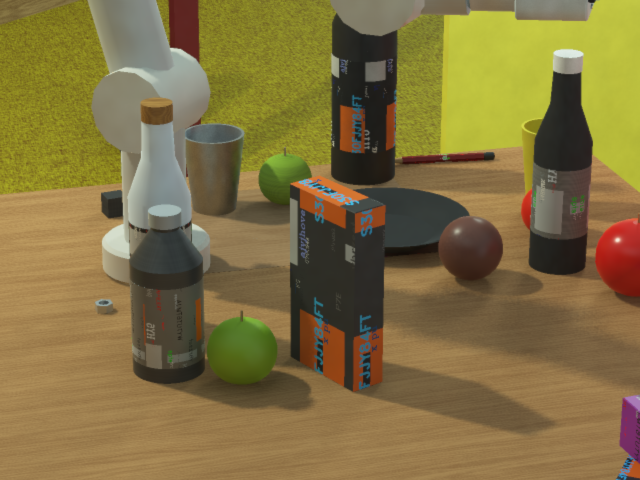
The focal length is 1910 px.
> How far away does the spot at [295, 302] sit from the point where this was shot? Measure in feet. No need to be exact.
6
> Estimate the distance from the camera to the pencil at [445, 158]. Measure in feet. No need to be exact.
8
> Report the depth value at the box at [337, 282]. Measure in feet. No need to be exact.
6
